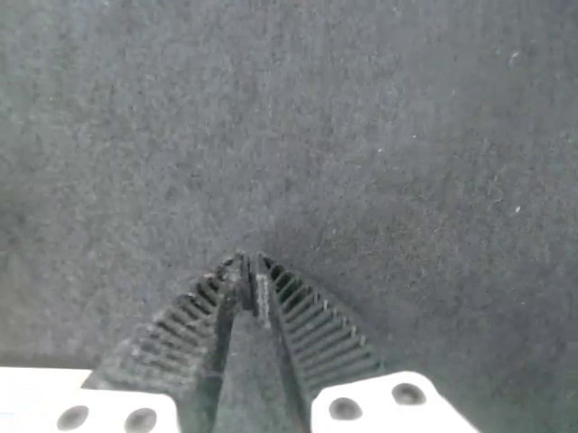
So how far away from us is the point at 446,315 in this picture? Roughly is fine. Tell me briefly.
Looks like 135 millimeters.
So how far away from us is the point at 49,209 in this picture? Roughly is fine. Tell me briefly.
Looks like 129 millimeters.
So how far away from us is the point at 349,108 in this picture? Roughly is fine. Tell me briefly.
Looks like 128 millimeters.
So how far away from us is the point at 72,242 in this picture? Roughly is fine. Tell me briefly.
Looks like 130 millimeters.
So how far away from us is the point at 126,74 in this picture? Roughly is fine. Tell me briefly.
Looks like 125 millimeters.
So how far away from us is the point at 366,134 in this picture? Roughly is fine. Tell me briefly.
Looks like 129 millimeters.
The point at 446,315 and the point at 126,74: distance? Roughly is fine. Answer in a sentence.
It comes to 127 millimeters.
